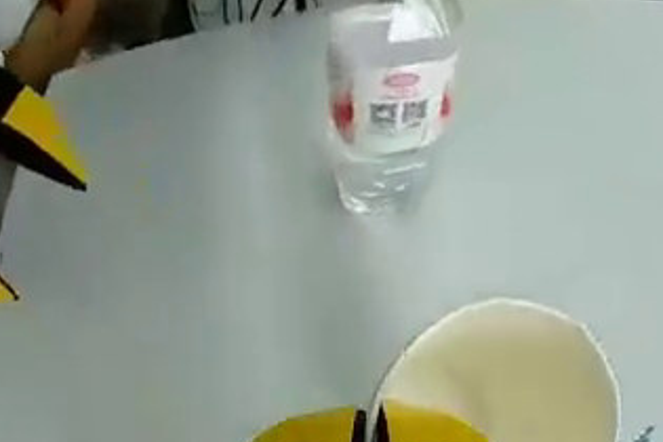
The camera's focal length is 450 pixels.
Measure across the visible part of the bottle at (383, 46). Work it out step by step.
Real span ≈ 5.0 cm
Edges: (329, 42), (455, 52)
Span in pixels = √((455 - 329)² + (52 - 42)²) = 126 px
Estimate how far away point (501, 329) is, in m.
0.11
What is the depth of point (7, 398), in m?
0.17
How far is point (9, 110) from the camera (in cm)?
13.1
